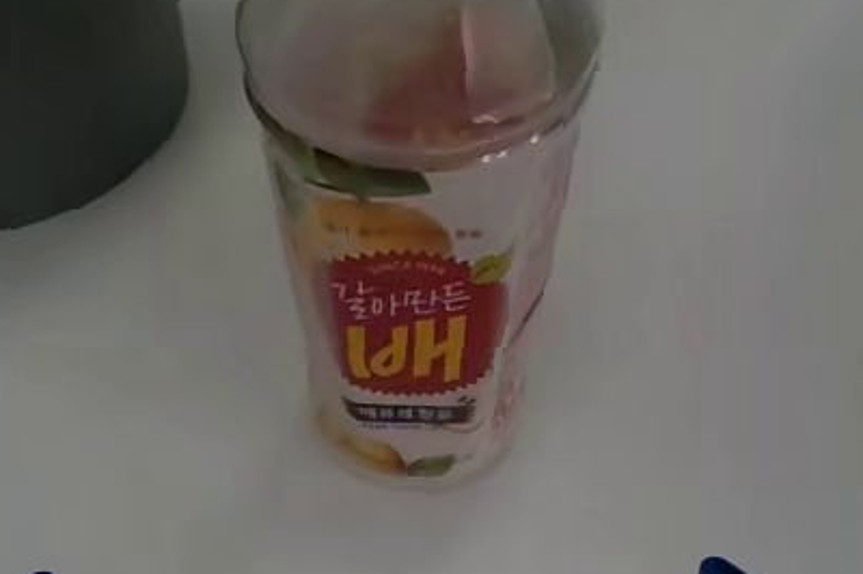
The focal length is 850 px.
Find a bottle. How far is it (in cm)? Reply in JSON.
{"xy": [421, 42], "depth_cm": 13.4}
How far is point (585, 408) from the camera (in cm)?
27.9
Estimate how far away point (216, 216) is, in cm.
32.8
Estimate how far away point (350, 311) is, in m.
0.19
